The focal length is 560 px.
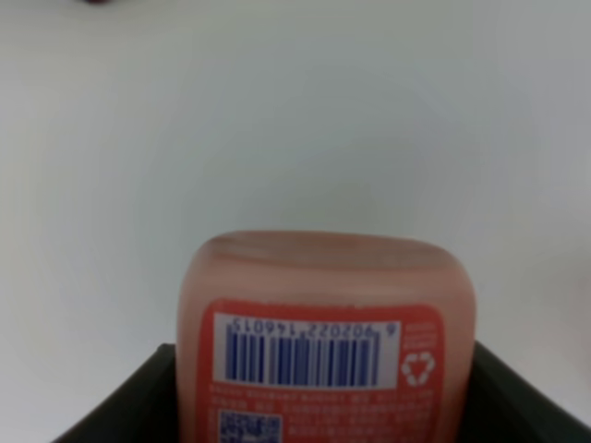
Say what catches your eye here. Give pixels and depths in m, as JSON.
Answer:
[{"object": "tube", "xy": [323, 323], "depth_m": 0.085}]

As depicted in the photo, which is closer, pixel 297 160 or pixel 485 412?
pixel 485 412

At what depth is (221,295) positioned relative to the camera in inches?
3.40

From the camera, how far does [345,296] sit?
0.277 ft

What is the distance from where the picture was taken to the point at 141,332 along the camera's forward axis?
181 millimetres

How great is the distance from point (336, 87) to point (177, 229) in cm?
6.6

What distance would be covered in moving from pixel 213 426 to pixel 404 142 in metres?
0.106

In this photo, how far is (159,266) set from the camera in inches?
7.00

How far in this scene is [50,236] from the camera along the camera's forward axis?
0.589 feet

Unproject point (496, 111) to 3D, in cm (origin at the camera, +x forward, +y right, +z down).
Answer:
(16.5, 5.7, -3.3)

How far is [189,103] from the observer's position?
0.563 feet

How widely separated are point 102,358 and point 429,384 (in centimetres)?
12.6

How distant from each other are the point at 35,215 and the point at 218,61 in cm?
7.6

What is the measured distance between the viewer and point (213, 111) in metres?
0.171

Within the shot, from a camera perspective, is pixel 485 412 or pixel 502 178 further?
pixel 502 178

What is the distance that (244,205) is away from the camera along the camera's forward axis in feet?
0.571

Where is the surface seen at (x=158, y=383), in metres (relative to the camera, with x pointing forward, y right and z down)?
(0.101, -0.025, 0.028)

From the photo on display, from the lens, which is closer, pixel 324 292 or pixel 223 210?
pixel 324 292
